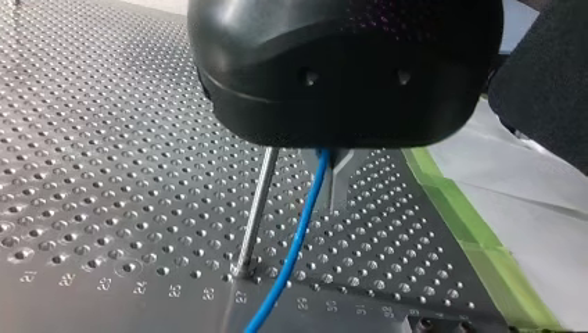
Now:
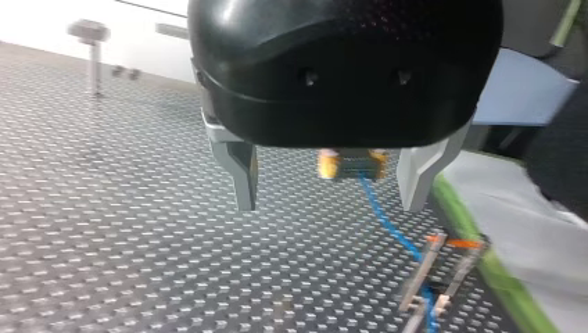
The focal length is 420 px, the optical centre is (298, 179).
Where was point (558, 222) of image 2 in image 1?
[514, 146]
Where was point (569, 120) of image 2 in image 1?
[532, 44]
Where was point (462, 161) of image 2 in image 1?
hidden
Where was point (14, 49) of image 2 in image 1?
out of view
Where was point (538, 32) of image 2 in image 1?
out of view
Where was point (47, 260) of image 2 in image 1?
out of view
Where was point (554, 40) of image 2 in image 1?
out of view
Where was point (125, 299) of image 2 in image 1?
out of view
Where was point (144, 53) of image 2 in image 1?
out of view
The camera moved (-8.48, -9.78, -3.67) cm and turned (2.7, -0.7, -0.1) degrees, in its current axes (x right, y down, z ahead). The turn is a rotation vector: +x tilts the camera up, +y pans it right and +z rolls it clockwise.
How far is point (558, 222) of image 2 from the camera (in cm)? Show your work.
Same point in image 1: (514, 146)
Lens distortion: small
Without the rotation = (514, 146) rotated by (-2.7, 0.7, 0.1) degrees = (520, 166)
Parallax in y = 166 - 222 = -56 px
Pixels from centre = 166 - 179 = -13 px
Depth = (focal length · move down - pixels from centre · move ahead) / parallax = (420 · (-9.78) - (-13) · (-3.67)) / (-56) = (-4107.6 - 47.71) / (-56) = -4155.31 / (-56) = 74.2 cm
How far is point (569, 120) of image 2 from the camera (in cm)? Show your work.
Same point in image 1: (532, 44)
Lens distortion: small
Without the rotation = (532, 44) rotated by (-2.7, 0.7, 0.1) degrees = (536, 65)
Parallax in y = 65 - 120 = -55 px
Pixels from centre = 65 - 179 = -114 px
Depth = (focal length · move down - pixels from centre · move ahead) / parallax = (420 · (-9.78) - (-114) · (-3.67)) / (-55) = (-4107.6 - 418.38) / (-55) = -4525.98 / (-55) = 82.3 cm
